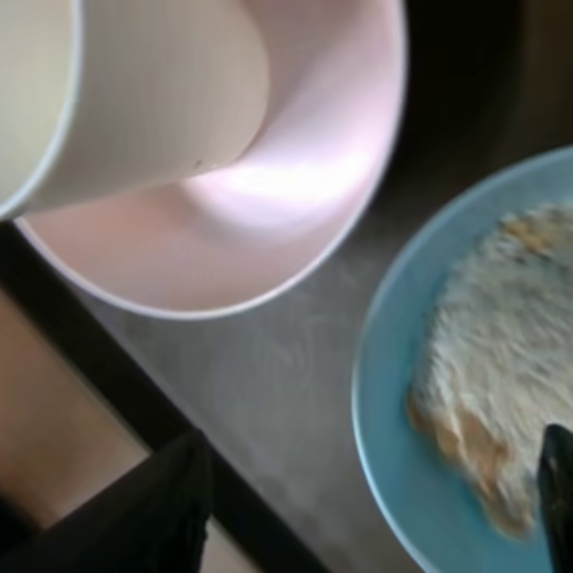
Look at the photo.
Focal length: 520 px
Suppose the left side of the image were blacked out. Would the white cup be hidden?
Answer: Yes
With pixel columns counted from the left edge, is the centre column minus the white cup's column negative or positive?
Answer: Positive
